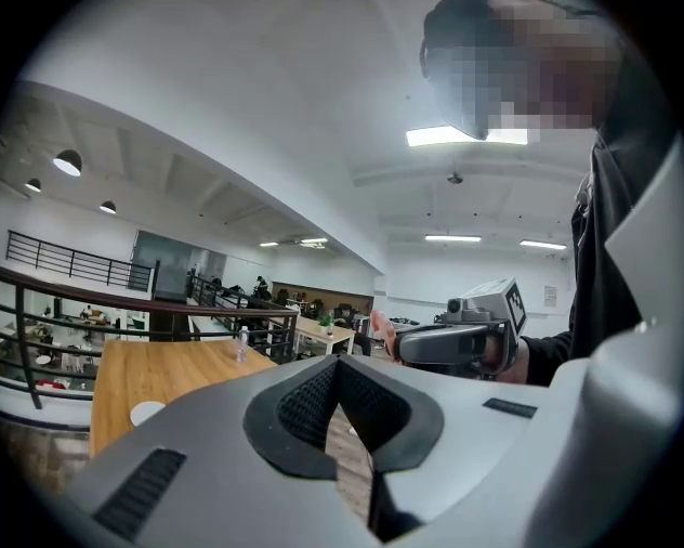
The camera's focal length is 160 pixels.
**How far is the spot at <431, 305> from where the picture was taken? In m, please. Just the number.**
3.790

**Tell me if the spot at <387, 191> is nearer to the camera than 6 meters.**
yes

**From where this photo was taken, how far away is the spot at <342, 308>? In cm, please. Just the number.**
330.1

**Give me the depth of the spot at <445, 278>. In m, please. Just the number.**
3.723

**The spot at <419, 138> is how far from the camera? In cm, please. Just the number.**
106.9

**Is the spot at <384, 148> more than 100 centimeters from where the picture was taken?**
yes

